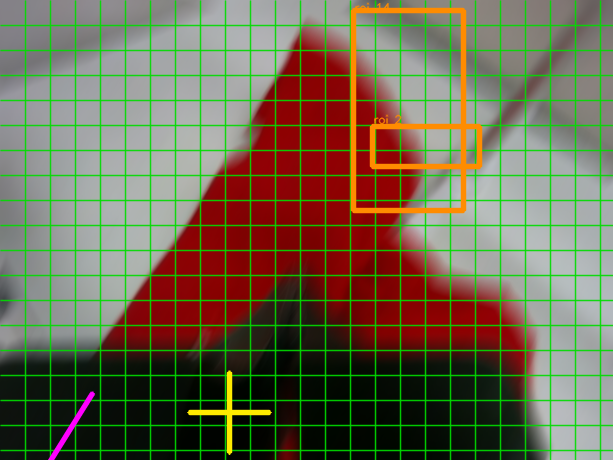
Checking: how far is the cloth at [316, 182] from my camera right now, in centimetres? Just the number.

39.1

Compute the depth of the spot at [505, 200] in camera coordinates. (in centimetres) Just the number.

49.9

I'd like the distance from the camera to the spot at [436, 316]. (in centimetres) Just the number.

36.7

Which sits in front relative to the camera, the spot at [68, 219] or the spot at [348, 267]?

spot at [348, 267]

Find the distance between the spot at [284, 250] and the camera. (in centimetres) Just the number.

38.2

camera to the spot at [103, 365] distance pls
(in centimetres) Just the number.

3.3

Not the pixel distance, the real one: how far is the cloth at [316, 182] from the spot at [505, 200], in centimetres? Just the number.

27.6

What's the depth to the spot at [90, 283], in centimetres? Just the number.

41.8

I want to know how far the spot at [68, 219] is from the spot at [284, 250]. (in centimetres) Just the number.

27.8

